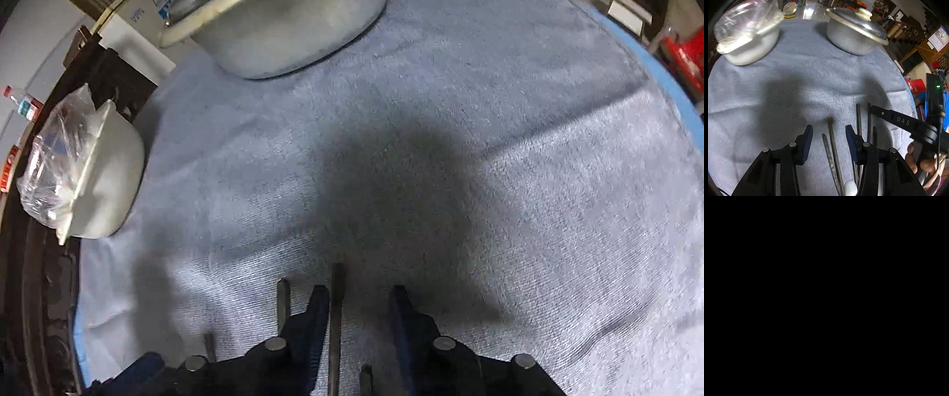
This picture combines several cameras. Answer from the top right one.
- the grey-blue tablecloth seen at (783, 93) vs the lidded metal pot seen at (854, 34) nearer: the grey-blue tablecloth
- direct distance point (861, 38)–the grey-blue tablecloth seen at (783, 93): 22.6 cm
- estimated depth of point (869, 69): 25.3 cm
- measured depth of point (871, 151): 6.3 cm
- point (861, 38) depth estimate: 18.2 cm
